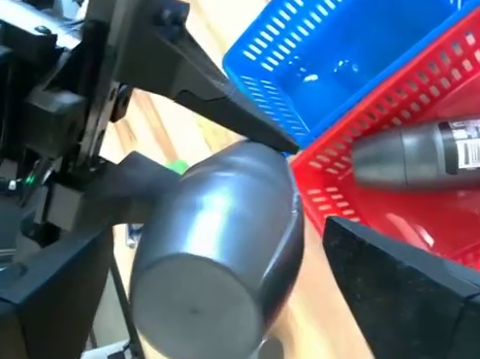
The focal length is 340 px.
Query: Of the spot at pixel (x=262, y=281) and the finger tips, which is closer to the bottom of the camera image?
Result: the spot at pixel (x=262, y=281)
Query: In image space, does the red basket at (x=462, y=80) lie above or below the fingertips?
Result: above
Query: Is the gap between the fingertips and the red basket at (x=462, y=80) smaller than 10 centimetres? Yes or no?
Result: no
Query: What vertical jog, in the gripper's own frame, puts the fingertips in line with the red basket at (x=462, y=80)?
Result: up by 4.0 centimetres
